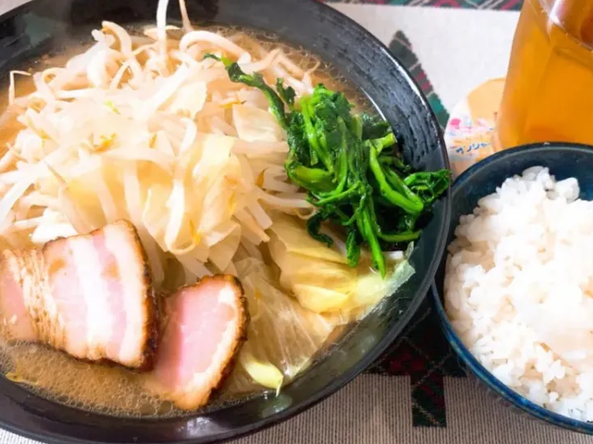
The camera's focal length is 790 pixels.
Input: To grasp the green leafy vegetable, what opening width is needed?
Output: I'd say 0.048 m.
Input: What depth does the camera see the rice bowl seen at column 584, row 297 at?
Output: The camera is 0.290 m from the rice bowl seen at column 584, row 297.
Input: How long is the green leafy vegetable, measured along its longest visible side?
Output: 0.106 m, roughly.
